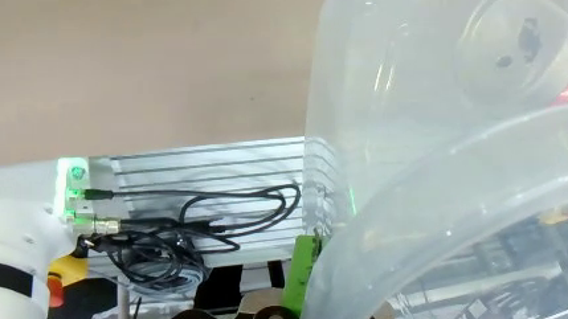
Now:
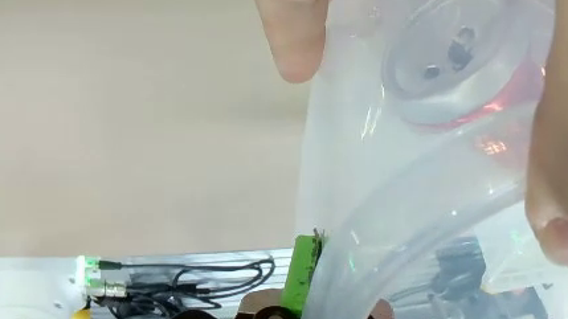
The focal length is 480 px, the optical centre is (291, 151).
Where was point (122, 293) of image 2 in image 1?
[116, 229]
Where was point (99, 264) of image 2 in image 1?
[86, 193]
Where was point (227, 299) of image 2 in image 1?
[246, 239]
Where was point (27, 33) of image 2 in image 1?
out of view
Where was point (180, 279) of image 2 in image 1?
[189, 215]
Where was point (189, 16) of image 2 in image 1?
out of view
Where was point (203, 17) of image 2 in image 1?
out of view
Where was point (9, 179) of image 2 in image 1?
out of view
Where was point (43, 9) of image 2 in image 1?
out of view
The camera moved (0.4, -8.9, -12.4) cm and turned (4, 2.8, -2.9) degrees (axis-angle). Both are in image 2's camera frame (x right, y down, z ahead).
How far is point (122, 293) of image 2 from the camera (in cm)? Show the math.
In image 1: (116, 229)
Lens distortion: too large to triangulate
Estimated depth: about 67.0 cm
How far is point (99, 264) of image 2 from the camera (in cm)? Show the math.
In image 1: (86, 193)
Lens distortion: too large to triangulate
Estimated depth: about 65.1 cm
